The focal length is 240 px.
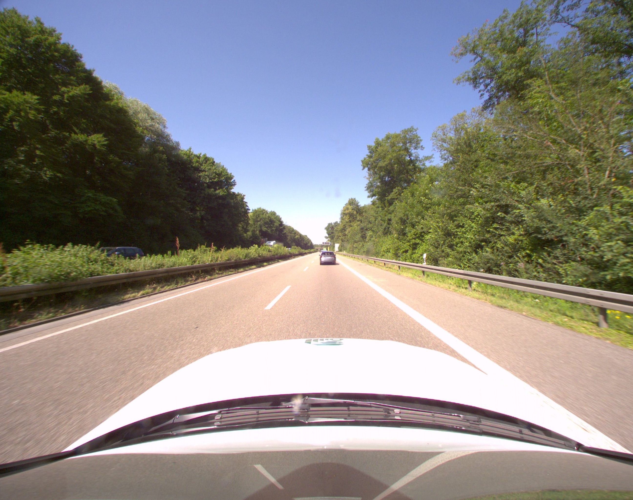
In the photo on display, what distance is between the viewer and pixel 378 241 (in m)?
30.8

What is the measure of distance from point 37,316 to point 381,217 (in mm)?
38913

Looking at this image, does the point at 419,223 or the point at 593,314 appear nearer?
the point at 593,314

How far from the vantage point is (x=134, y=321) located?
203 inches

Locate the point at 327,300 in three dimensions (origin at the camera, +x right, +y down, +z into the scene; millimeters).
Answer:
(206, 1536, 7043)

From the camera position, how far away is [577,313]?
215 inches

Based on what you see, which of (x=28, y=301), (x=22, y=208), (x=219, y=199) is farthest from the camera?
(x=219, y=199)

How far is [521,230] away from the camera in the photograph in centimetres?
863

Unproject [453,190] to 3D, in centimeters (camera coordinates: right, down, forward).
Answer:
(806, -345, 1436)

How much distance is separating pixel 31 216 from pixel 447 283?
3008 centimetres

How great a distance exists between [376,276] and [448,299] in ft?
20.2

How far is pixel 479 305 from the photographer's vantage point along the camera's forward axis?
6266 millimetres

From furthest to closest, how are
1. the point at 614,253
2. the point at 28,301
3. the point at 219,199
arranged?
the point at 219,199 → the point at 28,301 → the point at 614,253

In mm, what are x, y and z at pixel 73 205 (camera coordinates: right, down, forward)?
(-23982, -4077, 22916)

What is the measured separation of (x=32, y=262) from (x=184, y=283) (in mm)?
4823

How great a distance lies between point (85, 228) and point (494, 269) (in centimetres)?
3327

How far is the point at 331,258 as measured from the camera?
77.3 feet

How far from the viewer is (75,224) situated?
22607 mm

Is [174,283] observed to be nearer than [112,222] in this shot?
Yes

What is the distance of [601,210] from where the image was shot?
20.4 ft

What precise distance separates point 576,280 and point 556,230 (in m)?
1.81

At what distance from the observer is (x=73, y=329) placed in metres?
4.68
